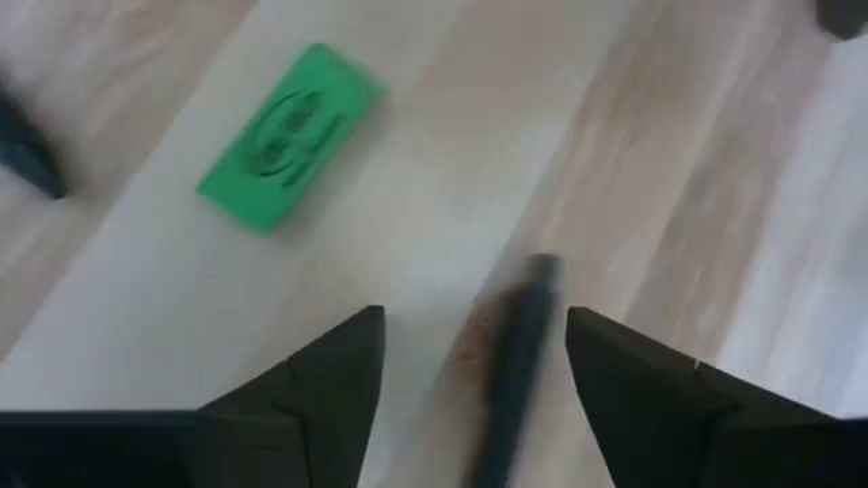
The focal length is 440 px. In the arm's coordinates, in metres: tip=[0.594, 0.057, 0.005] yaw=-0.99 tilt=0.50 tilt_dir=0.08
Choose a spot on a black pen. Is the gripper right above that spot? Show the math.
Black pen: pixel (516, 365)
Spot straight below the gripper: (464, 318)
Offset right in the picture: about 0.014 m
Offset up in the picture: about -0.013 m
Picture right, in the arm's axes = (cos(yaw), sin(yaw)) = (cos(-0.99), sin(-0.99)) = (0.549, -0.836)
Picture up, in the arm's axes = (-sin(yaw), cos(yaw)) = (0.836, 0.549)
Move = offset right * picture right + offset up * picture up = 0.014 * (0.549, -0.836) + (-0.013) * (0.836, 0.549) = (-0.003, -0.019) m
New position = tip + move = (0.594, 0.057) + (-0.003, -0.019) = (0.591, 0.038) m
Distance to move = sqrt((-0.003)^2 + (-0.019)^2) = 0.019 m
Lined up (within 0.02 m)? 0.019 < 0.02, so yes
